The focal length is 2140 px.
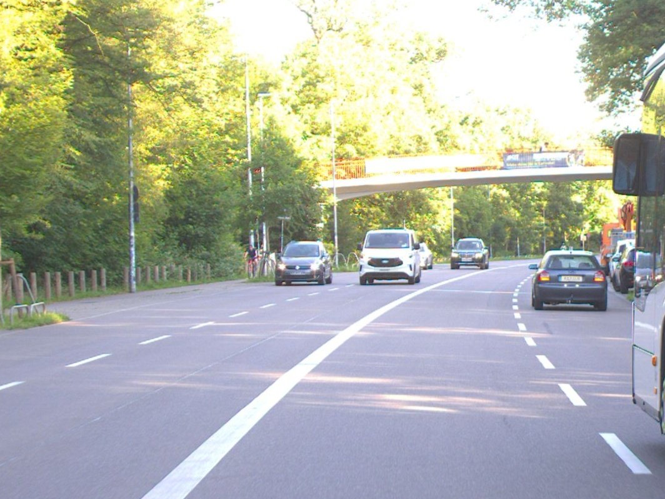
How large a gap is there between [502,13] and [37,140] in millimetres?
20259

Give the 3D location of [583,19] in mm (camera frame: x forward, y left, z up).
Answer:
(53318, -6263, 5695)

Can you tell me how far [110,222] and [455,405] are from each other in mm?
51281

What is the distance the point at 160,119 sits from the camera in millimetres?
77145

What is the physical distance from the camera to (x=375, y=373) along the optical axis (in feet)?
80.1

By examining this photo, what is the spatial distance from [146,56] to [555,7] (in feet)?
47.8

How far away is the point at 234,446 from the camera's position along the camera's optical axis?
631 inches

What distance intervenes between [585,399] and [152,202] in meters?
52.6

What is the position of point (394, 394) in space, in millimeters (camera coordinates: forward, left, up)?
(21232, -613, -1425)

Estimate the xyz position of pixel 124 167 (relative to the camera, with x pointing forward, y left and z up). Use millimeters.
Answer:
(70236, 6789, 2650)

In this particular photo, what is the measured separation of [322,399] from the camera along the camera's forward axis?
66.7 ft

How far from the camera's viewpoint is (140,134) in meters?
71.3

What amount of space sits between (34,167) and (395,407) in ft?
72.6

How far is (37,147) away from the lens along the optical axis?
40796 mm

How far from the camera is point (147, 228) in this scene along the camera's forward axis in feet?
245

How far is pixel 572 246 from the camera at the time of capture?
48772mm

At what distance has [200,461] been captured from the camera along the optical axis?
14924mm
